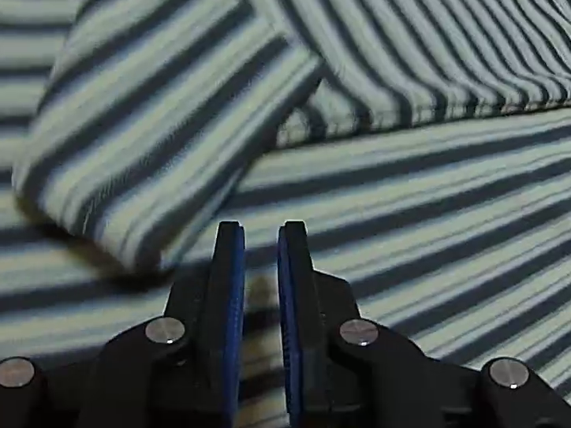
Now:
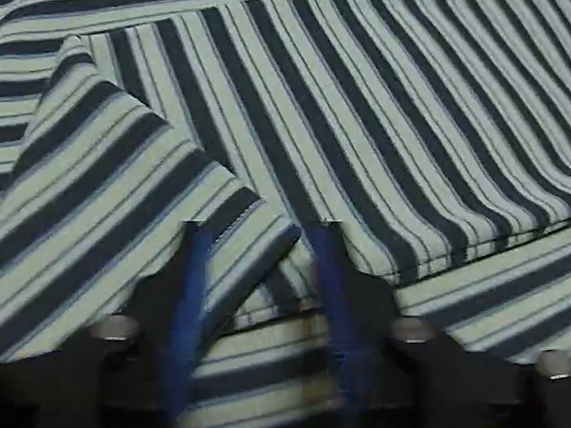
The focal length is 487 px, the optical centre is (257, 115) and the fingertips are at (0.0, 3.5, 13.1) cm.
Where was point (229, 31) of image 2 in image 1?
out of view
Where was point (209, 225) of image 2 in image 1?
[255, 59]
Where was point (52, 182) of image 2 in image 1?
[117, 23]
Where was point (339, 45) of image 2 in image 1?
out of view
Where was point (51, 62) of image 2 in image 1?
out of view
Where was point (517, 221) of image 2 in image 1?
[482, 97]
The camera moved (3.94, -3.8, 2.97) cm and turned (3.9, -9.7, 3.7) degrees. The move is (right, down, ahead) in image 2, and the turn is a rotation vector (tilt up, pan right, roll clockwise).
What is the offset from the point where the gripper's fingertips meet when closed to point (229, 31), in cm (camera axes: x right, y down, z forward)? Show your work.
In image 1: out of view, so can't triangulate
Depth ~ 18.2 cm
Right of the camera = (x - centre x) * depth / focal length = (229 - 257) * 18.2 / 487 = -1.0 cm
Down from the camera = (y - centre y) * depth / focal length = (31 - 115) * 18.2 / 487 = -3.1 cm
From the fingertips = (right, down, depth) - fingertips = (-1.0, -3.1, 18.2) - (0.0, 3.5, 13.1) = (-1.0, -6.6, 5.1) cm
Between the fingers? no
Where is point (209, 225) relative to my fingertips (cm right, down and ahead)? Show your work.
In image 1: (255, 59)
Lens distortion: small
With the camera's turn undone = (255, 59) rotated by (-3.9, 9.7, -3.7) degrees = (335, 89)
Shift in y = 89 - 225 = -136 px
Pixels from centre = 89 - 115 = -26 px
Depth = (focal length * move down - pixels from centre * move ahead) / shift = (487 * (-3.8) - (-26) * 2.97) / (-136) = (-1850.6 - (-77.22)) / (-136) = -1773.38 / (-136) = 13.0 cm
Right of the camera = (x - centre x) * depth / focal length = (209 - 257) * 13.0 / 487 = -1.3 cm
Down from the camera = (y - centre y) * depth / focal length = (225 - 115) * 13.0 / 487 = 2.9 cm
From the fingertips = (right, down, depth) - fingertips = (-1.3, 2.9, 13.0) - (0.0, 3.5, 13.1) = (-1.3, -0.6, -0.1) cm
Between the fingers? yes
